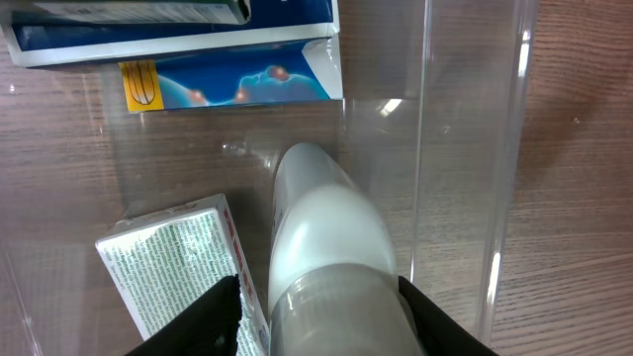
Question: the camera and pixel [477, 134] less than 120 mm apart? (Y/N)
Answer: N.

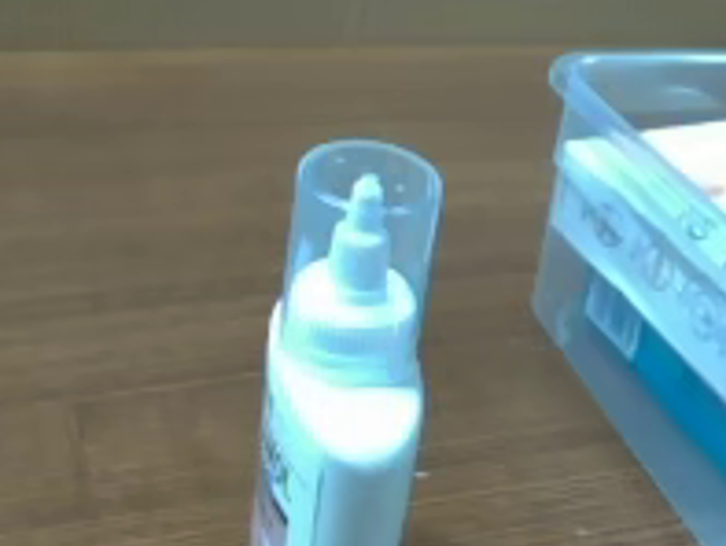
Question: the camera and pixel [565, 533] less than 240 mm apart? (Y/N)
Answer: N.

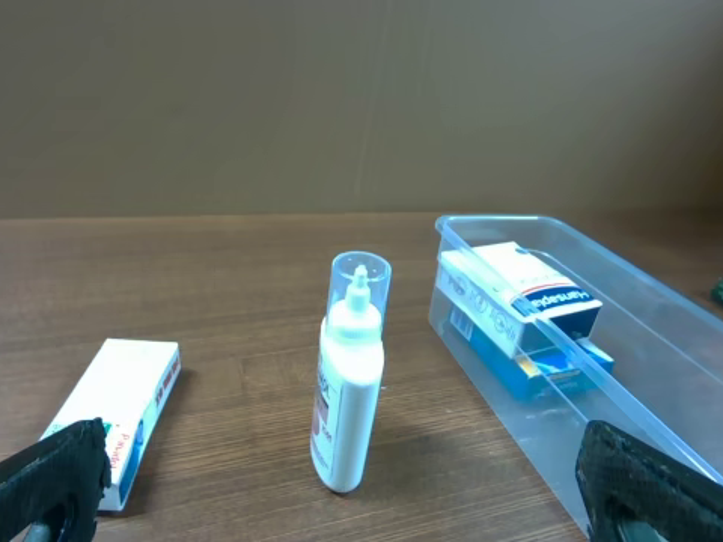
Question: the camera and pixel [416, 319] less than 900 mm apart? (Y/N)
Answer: Y.

